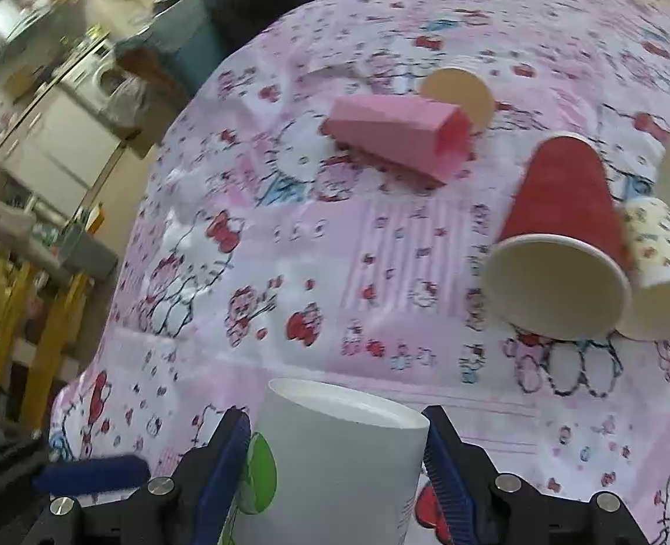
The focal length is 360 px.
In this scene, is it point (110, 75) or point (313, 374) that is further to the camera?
point (110, 75)

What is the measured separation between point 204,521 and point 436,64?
0.467 m

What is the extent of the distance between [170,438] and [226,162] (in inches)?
11.38

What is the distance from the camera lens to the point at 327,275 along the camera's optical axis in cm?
27.2

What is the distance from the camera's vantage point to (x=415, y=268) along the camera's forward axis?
249mm

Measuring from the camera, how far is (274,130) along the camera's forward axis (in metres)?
0.388

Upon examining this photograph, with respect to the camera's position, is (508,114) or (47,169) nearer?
(508,114)

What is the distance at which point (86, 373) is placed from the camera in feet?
1.102

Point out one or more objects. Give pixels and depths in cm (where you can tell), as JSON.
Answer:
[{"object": "red cup", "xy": [564, 238], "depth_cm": 13.6}, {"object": "pink box", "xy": [401, 136], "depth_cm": 26.7}, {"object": "tan cup", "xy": [459, 92], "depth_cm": 26.4}, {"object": "pink Hello Kitty cloth", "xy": [348, 297], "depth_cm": 25.7}, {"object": "patterned cup", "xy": [663, 273]}]

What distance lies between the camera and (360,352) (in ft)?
0.759

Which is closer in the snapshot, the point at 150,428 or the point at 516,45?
the point at 150,428

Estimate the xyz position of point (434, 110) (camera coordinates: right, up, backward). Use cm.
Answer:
(7.5, 12.6, -25.0)

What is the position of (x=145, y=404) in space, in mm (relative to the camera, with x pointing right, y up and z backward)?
(-163, -108, -262)

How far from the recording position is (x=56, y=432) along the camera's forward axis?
27.0cm

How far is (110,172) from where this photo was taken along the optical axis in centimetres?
212.1

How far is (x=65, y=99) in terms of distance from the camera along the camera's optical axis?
68.45 inches

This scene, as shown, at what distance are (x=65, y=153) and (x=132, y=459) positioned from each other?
101.69 inches

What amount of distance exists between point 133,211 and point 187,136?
141.8 centimetres
